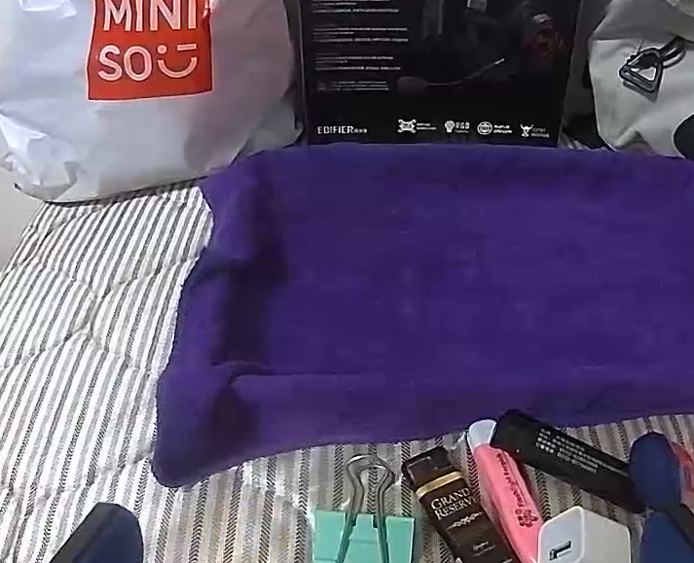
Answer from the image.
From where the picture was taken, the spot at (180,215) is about 43 cm away.
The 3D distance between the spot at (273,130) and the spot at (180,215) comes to 10 cm.
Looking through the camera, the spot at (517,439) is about 25 cm away.
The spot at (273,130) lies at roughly 46 cm from the camera.
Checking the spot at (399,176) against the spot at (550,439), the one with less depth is the spot at (550,439).
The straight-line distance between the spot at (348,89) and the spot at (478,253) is 18 cm.
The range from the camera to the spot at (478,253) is 37 cm.
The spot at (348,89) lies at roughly 45 cm from the camera.
